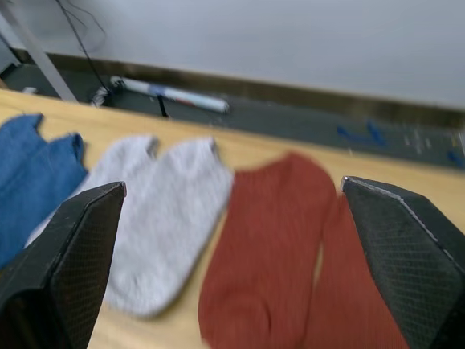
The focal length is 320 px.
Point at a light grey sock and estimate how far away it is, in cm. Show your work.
Pixel: (169, 215)
Opposite edges: (121, 309), (204, 138)
Apparent size = sqrt((204 - 121)**2 + (309 - 138)**2) = 190 px
Real size ~ 17.6 cm
Distance = focal length * real size / apparent size = 320 * 17.6 / 190 = 29.6 cm
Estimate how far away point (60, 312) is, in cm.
6.1
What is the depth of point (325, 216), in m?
0.271
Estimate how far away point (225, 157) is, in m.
0.329
